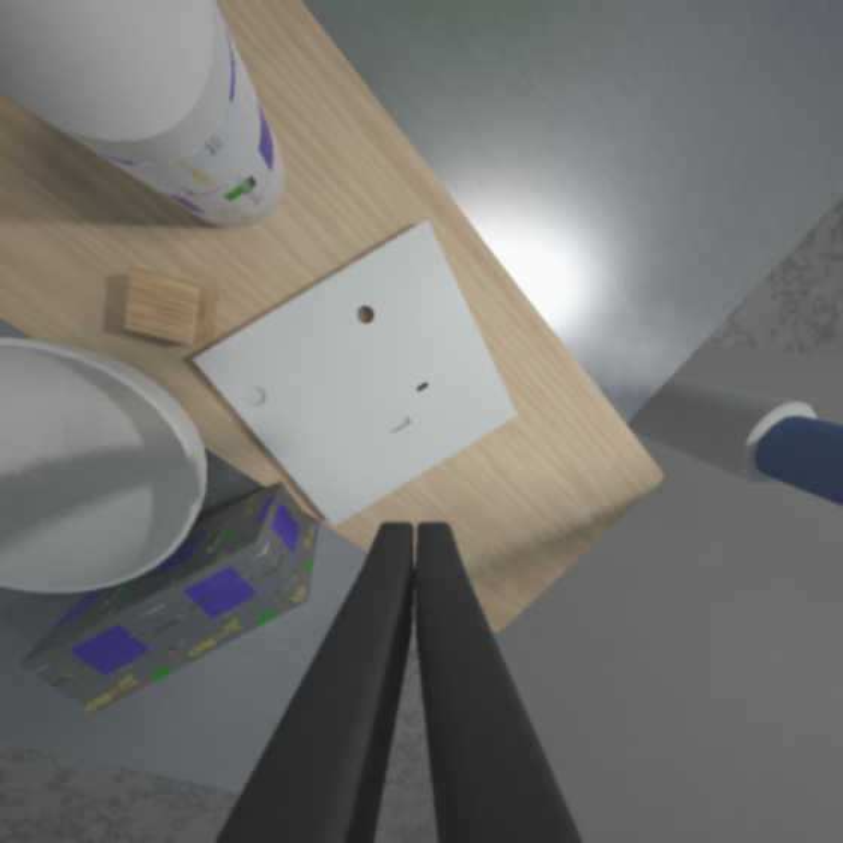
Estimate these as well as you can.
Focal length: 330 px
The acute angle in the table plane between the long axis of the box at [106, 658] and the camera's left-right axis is 25 deg.
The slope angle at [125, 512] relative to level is 44 deg.
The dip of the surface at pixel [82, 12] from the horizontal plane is 58 deg.
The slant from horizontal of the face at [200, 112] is 90 deg.
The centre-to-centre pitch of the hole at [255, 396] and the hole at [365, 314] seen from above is 9.2 cm.
